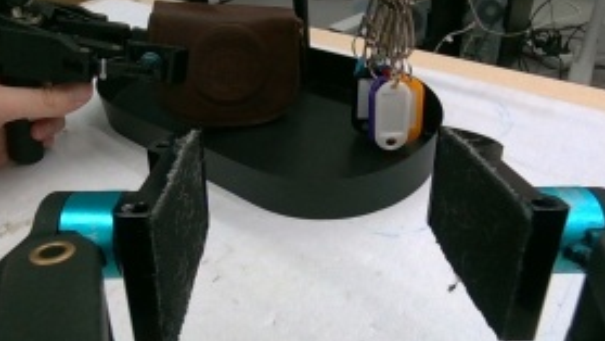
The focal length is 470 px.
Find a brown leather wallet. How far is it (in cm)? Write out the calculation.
Position in the image: (239, 38)
Endpoints: (219, 124), (226, 5)
Apparent size = sqrt((226 - 219)^2 + (124 - 5)^2) = 119 px
Actual size ≈ 8.4 cm
Depth = focal length * actual size / apparent size = 470 * 8.4 / 119 = 33.2 cm
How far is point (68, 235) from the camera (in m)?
0.078
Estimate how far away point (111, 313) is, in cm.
24.0
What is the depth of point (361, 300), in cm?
23.3
